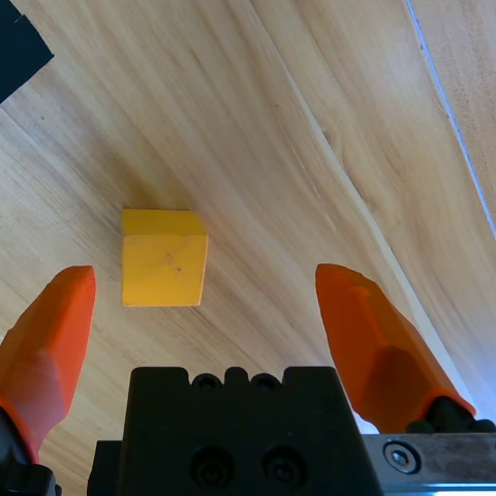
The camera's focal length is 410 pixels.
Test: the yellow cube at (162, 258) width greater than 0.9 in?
Yes

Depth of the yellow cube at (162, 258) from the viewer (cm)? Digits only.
19.2

